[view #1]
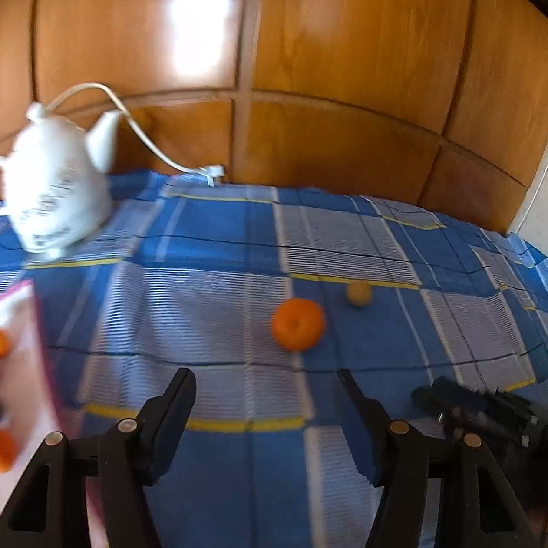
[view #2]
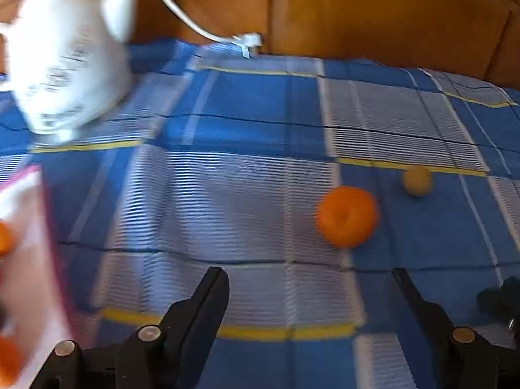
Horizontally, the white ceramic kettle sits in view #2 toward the left.
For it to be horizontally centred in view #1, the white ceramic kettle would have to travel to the right.
